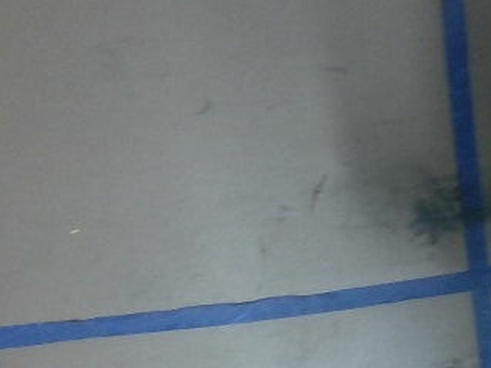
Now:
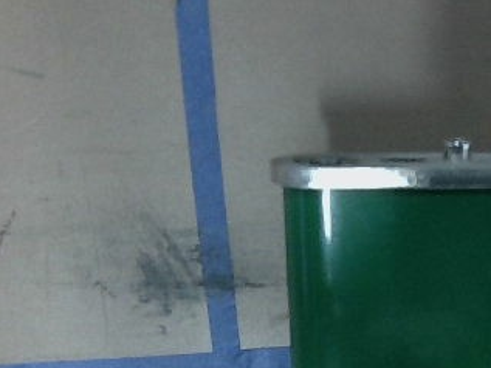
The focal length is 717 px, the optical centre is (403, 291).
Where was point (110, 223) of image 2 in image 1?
[394, 176]
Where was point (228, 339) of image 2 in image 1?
[480, 259]
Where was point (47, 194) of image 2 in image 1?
[348, 158]
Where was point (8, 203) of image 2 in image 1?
[321, 168]
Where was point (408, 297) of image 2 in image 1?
out of view
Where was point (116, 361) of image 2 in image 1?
[398, 283]
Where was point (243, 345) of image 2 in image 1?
out of view
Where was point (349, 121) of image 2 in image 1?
out of view
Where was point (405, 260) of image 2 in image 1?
out of view
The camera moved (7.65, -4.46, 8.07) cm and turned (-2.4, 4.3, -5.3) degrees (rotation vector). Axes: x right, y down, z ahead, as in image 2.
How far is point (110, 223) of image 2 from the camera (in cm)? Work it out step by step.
Match in image 1: (394, 176)
Lens distortion: small
Corrected for the turn = (394, 176) rotated by (2.4, -4.3, 5.3) degrees = (352, 142)
Parallax in x = 352 − 110 = 242 px
Pixels from centre = 352 − 403 = -51 px
Depth = (focal length × move right − pixels from centre × move ahead) ÷ parallax = (717 × 7.65 − (-51) × 8.07) ÷ 242 = (5485.05 − (-411.57)) ÷ 242 = 5896.62 ÷ 242 = 24.4 cm
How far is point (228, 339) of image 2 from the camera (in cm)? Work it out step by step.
Match in image 1: (480, 259)
Lens distortion: small
Corrected for the turn = (480, 259) rotated by (2.4, -4.3, 5.3) degrees = (430, 234)
Parallax in x = 430 − 228 = 202 px
Pixels from centre = 430 − 403 = 27 px
Depth = (focal length × move right − pixels from centre × move ahead) ÷ parallax = (717 × 7.65 − 27 × 8.07) ÷ 202 = (5485.05 − 217.89) ÷ 202 = 5267.16 ÷ 202 = 26.1 cm
